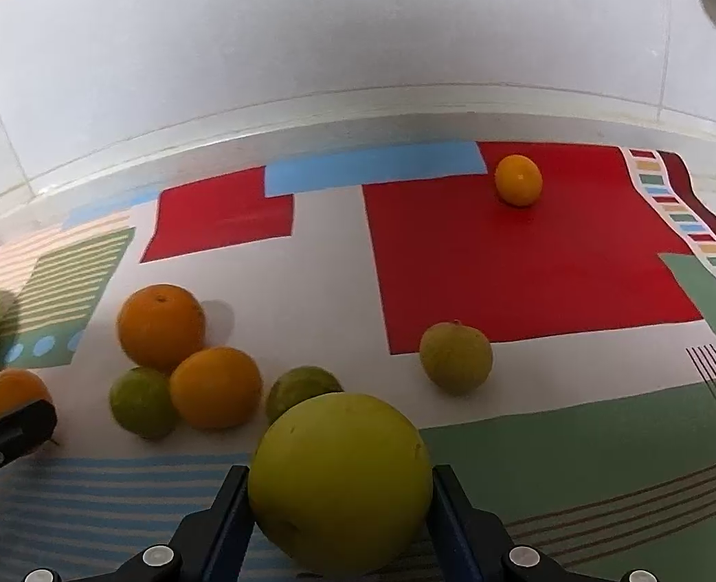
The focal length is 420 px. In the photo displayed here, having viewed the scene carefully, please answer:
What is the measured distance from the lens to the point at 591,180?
0.904 feet

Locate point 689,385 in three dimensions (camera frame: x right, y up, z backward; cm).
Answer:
(15.1, -3.5, -14.5)

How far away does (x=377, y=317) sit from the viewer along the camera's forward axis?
0.19 m

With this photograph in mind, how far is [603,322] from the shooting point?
0.18 meters

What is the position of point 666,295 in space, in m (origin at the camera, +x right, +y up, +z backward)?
(0.170, 0.005, -0.189)

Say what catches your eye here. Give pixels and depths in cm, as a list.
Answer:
- yellow-green fruit (340, 482): 8.4 cm

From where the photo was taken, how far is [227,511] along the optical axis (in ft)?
0.27

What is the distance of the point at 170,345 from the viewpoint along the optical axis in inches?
6.39

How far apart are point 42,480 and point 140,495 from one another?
58mm

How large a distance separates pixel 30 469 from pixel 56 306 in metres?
0.13

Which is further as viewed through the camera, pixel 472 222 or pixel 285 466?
pixel 472 222

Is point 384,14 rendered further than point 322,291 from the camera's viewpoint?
Yes

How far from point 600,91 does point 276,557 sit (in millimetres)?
399

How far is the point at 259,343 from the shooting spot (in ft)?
0.62

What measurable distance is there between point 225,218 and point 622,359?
24.8 cm

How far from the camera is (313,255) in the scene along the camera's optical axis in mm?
237

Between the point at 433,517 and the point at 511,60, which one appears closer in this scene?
the point at 433,517

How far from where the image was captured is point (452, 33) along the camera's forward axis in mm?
271
